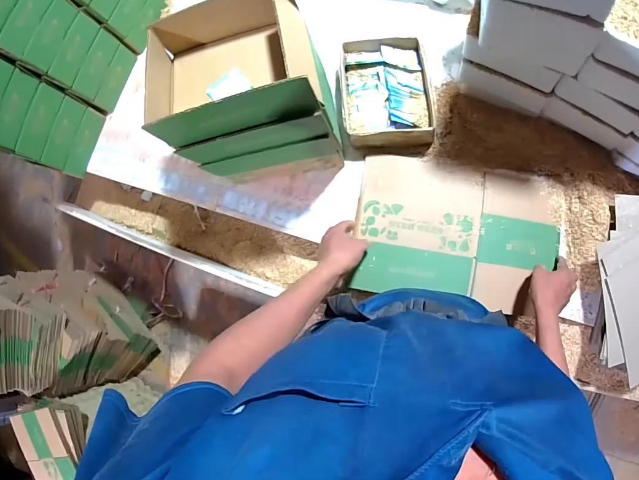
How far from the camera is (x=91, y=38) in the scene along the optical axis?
2.421ft

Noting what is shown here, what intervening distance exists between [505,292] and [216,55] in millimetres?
683

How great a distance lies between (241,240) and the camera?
0.924 metres

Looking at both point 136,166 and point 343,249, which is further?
point 136,166

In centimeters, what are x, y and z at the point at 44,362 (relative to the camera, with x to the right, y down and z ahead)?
(-89.1, 41.4, 94.7)

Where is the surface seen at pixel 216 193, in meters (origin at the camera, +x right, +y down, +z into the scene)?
(-0.232, -0.104, 0.826)

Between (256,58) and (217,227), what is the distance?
0.522m

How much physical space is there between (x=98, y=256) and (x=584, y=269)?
1.978 m

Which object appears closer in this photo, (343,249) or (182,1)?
(343,249)

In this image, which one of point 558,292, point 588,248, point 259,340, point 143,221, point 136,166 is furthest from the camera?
point 143,221

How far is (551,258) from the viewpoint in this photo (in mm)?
661

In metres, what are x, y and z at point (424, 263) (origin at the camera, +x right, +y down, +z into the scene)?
(0.205, 0.046, 0.717)

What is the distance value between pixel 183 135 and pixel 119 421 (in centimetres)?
39.3

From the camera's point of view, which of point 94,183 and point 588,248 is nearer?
point 588,248

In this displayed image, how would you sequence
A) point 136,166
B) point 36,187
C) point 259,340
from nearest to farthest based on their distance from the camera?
point 259,340
point 136,166
point 36,187

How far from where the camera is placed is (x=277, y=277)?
2.854 feet

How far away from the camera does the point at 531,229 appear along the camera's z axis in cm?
67.3

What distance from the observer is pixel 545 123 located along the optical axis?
0.661 metres

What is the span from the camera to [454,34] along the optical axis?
0.753m

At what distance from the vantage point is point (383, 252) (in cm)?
73.1

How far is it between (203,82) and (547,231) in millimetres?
704

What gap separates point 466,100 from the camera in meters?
0.728

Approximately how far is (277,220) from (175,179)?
0.938 feet
